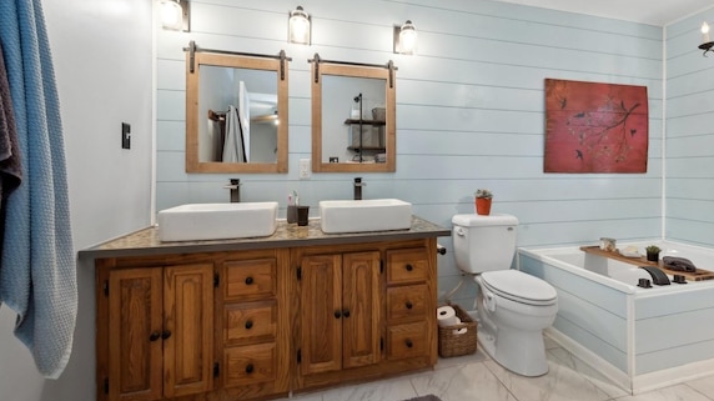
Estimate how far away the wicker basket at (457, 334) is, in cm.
207.2
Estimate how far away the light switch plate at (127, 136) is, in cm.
163.4
